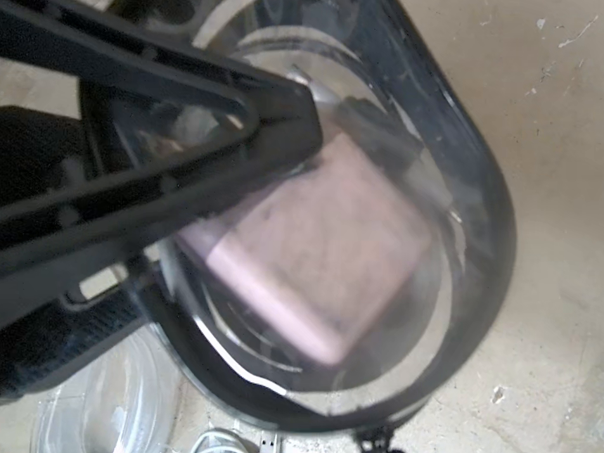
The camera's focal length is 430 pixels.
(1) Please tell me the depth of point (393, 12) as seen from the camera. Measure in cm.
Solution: 9.7
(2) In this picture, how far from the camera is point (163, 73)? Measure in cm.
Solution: 8.5
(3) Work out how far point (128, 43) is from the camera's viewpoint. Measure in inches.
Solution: 3.4
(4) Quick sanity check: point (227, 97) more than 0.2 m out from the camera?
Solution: no
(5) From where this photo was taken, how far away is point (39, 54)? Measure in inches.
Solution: 3.4
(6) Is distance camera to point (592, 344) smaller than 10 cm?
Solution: no
